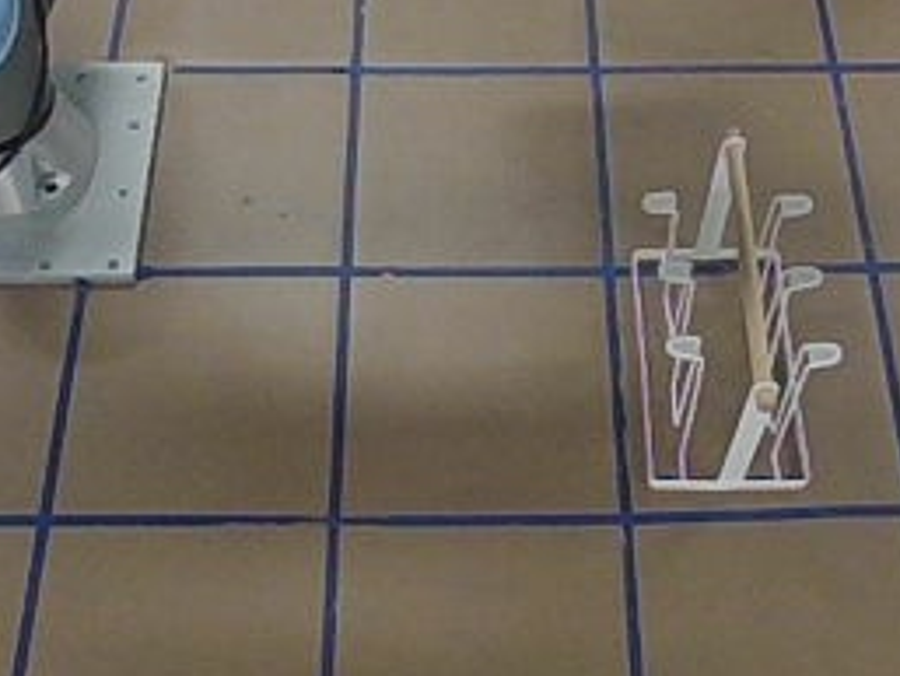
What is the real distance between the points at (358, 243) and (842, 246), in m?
0.445
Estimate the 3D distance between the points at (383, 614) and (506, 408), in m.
0.208
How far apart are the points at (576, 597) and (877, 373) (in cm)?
33.6
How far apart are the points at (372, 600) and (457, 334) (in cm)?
25.3
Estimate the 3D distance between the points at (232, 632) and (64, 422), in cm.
24.5
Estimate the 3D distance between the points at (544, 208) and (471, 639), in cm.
41.8
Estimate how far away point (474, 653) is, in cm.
100.6
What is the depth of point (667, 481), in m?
1.072
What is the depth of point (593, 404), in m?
1.112
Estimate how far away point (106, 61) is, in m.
1.293
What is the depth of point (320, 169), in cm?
123.4
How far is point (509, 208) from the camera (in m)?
1.216
